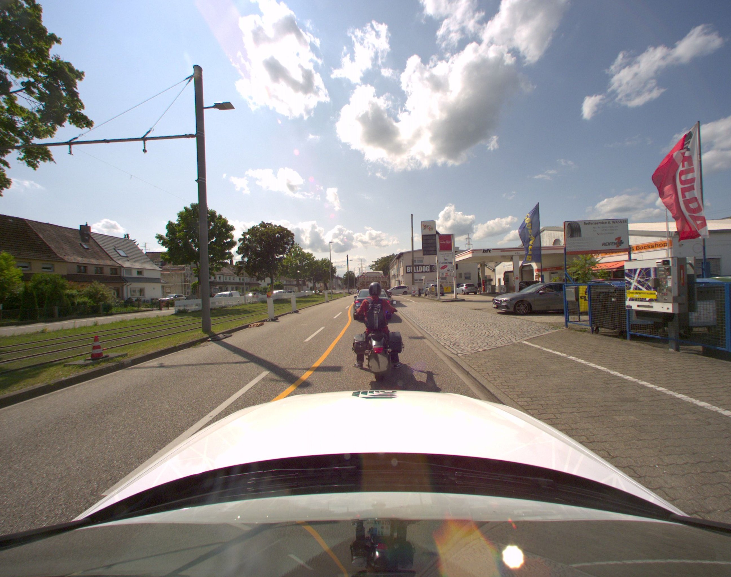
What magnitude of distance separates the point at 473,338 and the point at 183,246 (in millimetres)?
24473

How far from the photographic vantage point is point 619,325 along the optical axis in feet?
21.8

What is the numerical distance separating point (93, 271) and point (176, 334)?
3439 cm

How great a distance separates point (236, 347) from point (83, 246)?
42161mm

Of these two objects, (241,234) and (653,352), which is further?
(241,234)

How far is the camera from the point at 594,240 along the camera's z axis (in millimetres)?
8245

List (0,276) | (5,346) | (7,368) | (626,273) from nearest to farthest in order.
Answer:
(626,273) → (7,368) → (5,346) → (0,276)

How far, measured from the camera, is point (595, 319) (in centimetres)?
727

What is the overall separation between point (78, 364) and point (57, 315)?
22128 mm

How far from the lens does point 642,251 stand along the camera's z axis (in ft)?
74.5

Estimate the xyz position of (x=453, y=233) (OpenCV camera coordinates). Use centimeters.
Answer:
(775, -489, 2547)

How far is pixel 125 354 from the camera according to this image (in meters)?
6.62

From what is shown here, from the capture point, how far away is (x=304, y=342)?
796 cm

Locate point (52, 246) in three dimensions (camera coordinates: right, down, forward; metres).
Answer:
(-35.47, -4.49, 30.50)

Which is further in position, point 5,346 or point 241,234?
point 241,234

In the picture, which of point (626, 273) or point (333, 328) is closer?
point (626, 273)

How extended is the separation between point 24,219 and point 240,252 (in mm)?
21498

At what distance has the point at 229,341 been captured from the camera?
8.94m

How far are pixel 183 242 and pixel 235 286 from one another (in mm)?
47088

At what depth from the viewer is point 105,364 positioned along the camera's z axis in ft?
19.4

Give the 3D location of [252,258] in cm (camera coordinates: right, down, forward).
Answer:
(-1711, -402, 3961)

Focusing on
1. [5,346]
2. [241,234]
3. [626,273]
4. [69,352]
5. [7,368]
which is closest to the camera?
[626,273]

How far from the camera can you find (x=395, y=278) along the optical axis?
6817 centimetres
